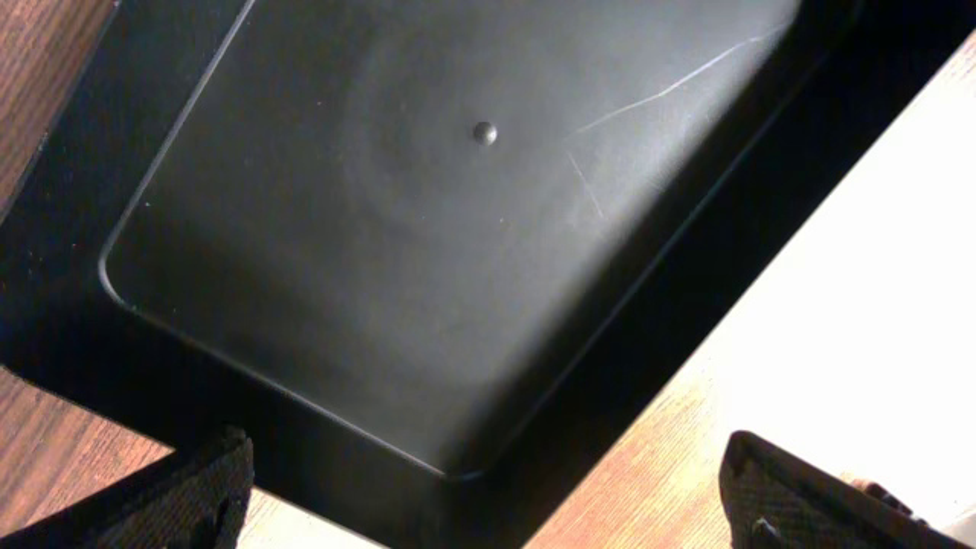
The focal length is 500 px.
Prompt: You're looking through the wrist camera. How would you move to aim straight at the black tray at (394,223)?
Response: 3.3 cm left, then 1.3 cm up

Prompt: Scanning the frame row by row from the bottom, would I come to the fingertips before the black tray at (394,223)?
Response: Yes

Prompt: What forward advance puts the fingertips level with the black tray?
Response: About 9.9 cm

